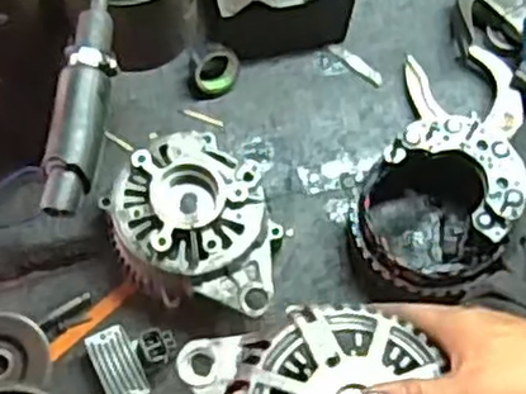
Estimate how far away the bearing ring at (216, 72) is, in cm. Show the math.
Edges: (216, 46), (215, 97)
Real size ≈ 4.5 cm
Size in pixels = √((216 - 215)² + (97 - 46)²) = 51 px
Focal length ≈ 850 px
Distance = focal length · real size / size in pixels = 850 · 4.5 / 51 = 75.0 cm
